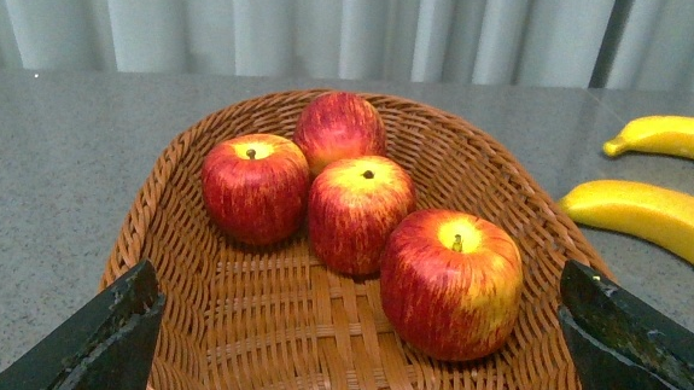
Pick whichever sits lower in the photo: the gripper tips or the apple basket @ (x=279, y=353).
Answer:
the apple basket @ (x=279, y=353)
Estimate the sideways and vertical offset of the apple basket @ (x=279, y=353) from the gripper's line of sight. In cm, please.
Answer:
2.3 left, 14.0 down
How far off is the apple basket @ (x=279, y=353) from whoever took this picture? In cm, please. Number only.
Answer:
25.1
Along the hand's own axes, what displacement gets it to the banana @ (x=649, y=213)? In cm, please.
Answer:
23.8 right, 13.2 down, 20.3 forward
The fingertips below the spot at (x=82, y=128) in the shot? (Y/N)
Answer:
Y
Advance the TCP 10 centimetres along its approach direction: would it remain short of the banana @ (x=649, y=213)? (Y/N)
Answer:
Y
